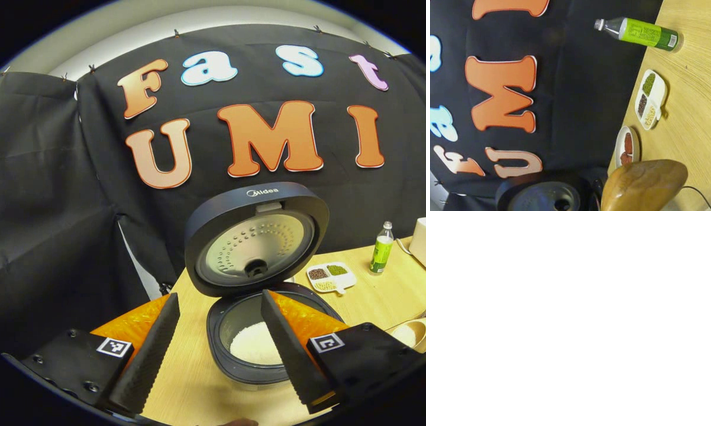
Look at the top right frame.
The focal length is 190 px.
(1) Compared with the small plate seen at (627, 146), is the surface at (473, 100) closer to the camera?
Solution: no
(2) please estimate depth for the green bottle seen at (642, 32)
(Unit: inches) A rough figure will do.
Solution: 14 in
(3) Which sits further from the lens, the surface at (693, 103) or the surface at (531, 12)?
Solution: the surface at (531, 12)
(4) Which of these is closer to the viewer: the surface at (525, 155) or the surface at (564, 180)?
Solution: the surface at (564, 180)
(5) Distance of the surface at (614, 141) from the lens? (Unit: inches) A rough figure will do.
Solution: 33 in
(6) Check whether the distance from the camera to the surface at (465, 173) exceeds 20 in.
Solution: yes
